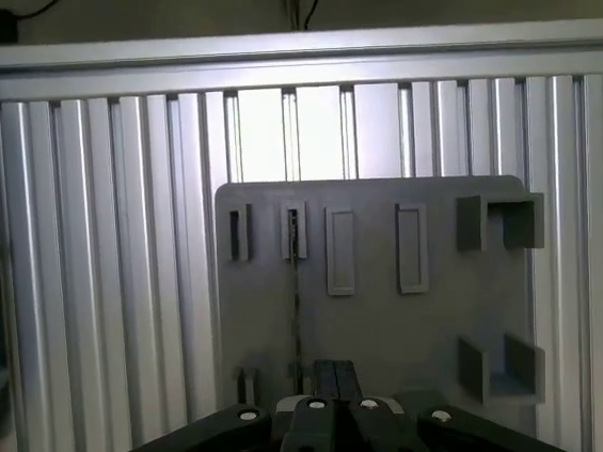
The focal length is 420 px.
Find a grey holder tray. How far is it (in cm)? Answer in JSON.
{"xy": [412, 271], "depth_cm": 27.5}
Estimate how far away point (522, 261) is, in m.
0.28
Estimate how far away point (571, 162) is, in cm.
29.0
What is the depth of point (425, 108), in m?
0.29
